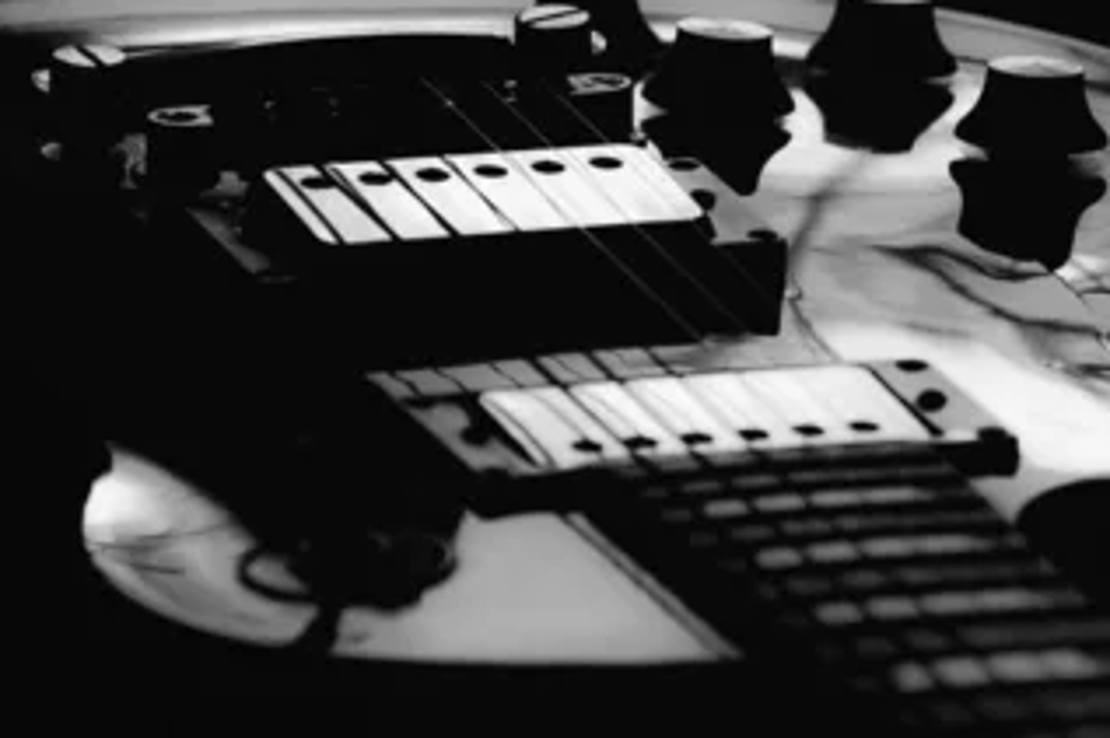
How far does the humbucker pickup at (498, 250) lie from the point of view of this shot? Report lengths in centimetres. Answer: about 61 cm
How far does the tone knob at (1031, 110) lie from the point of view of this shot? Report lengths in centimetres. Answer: about 75 cm
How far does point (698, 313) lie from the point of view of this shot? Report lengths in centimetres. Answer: about 61 cm
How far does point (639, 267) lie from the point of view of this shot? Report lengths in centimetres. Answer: about 61 cm
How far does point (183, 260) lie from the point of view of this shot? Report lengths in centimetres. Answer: about 63 cm
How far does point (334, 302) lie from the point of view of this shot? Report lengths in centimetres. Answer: about 60 cm
